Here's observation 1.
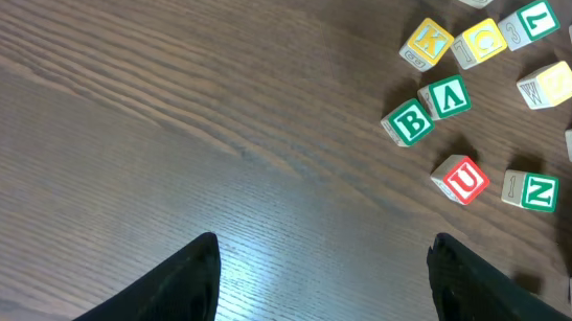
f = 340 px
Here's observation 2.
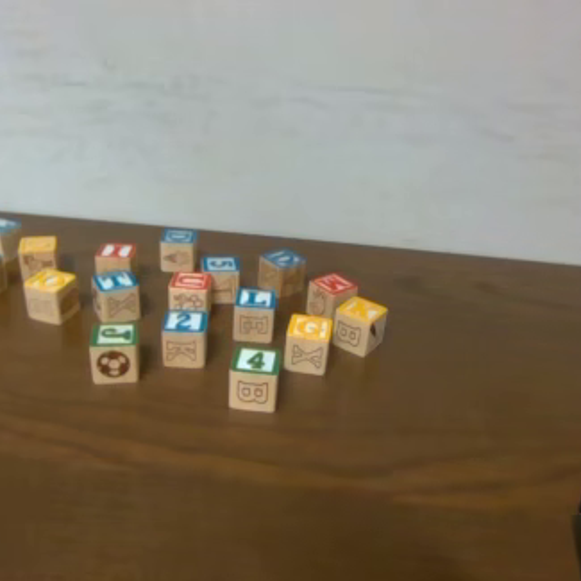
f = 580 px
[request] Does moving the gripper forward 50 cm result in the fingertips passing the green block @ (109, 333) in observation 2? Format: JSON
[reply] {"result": true}
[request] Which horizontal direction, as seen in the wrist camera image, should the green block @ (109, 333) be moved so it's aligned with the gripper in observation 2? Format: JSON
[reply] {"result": "right"}
